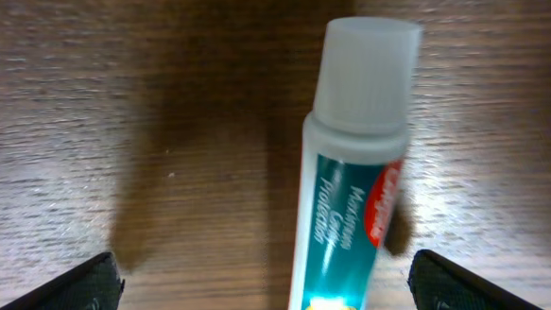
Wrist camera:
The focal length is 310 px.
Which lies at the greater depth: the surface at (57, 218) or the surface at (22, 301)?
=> The surface at (57, 218).
